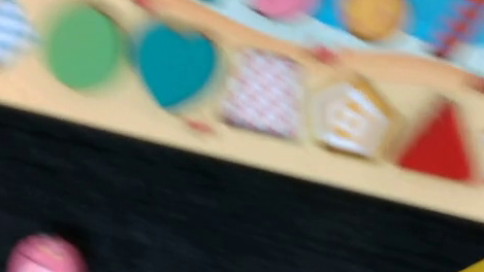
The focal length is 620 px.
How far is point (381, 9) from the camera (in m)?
0.268
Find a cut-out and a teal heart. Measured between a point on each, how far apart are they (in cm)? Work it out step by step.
Cut-out: at (262, 103), depth ≈ 27.0 cm
Teal heart: at (178, 62), depth ≈ 26.0 cm
Gap across the image ≈ 3.9 cm
Depth gap = 27.0 - 26.0 = 1.0 cm
Distance = √(gap across the image² + depth gap²) = √(3.9² + 1.0²) = 4.0 cm
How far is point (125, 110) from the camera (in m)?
0.265
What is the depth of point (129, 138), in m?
0.267
